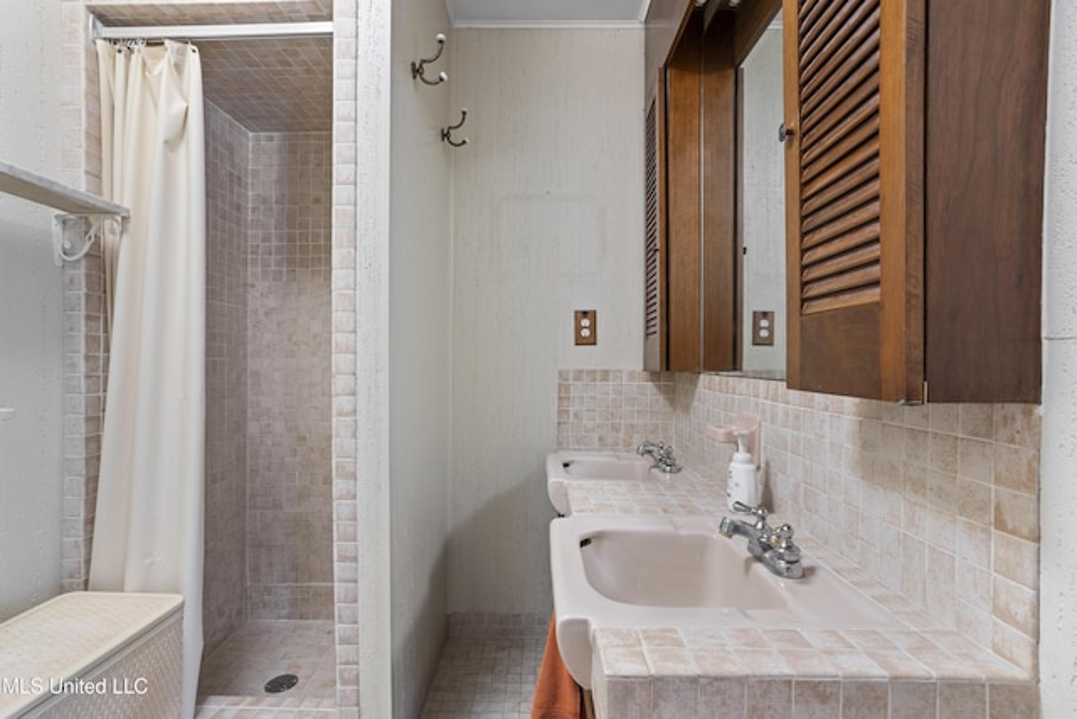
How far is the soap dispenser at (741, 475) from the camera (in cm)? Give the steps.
Opposite edges: (744, 432), (744, 505)
Real size ≈ 17.1 cm
Apparent size = 505 - 432 = 73 px
Focal length ≈ 540 px
Distance from the camera = focal length × real size / apparent size = 540 × 17.1 / 73 = 126.5 cm
